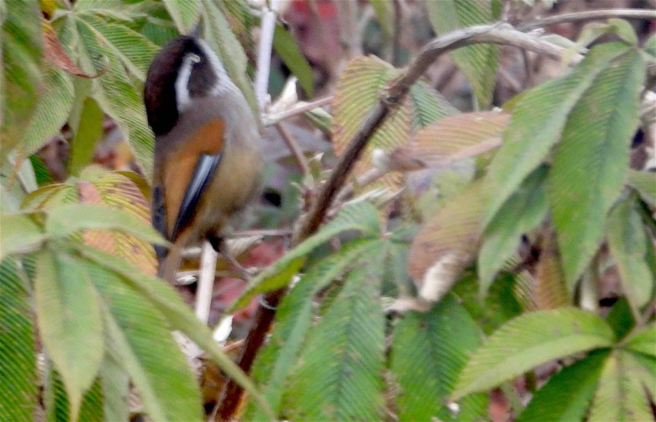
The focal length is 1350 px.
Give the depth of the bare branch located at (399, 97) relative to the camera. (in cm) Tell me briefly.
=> The bare branch located at (399, 97) lies at roughly 45.9 cm from the camera.
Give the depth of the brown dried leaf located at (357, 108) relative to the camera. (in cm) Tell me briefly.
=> The brown dried leaf located at (357, 108) lies at roughly 51.3 cm from the camera.
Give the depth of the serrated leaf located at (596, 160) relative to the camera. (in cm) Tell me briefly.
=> The serrated leaf located at (596, 160) lies at roughly 40.9 cm from the camera.
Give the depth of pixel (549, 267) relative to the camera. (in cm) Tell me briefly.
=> Pixel (549, 267) lies at roughly 42.2 cm from the camera.
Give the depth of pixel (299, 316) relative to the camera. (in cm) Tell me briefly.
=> Pixel (299, 316) lies at roughly 42.9 cm from the camera.
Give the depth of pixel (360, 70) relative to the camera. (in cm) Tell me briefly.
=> Pixel (360, 70) lies at roughly 51.6 cm from the camera.
